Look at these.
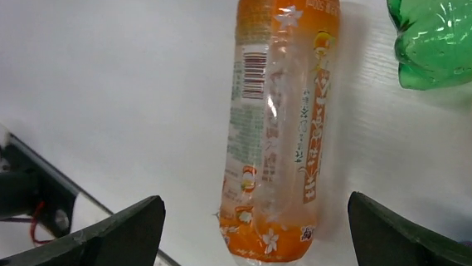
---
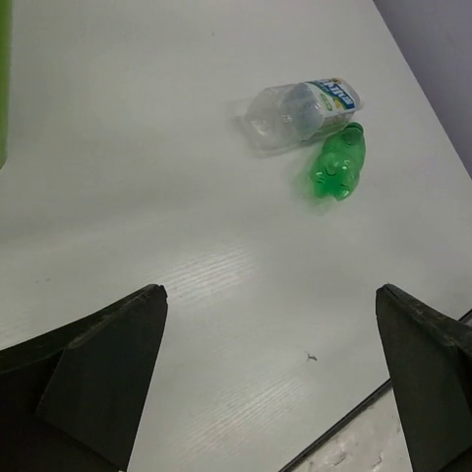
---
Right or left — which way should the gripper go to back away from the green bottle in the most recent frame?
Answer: Left.
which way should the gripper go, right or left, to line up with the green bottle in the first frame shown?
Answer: Right.
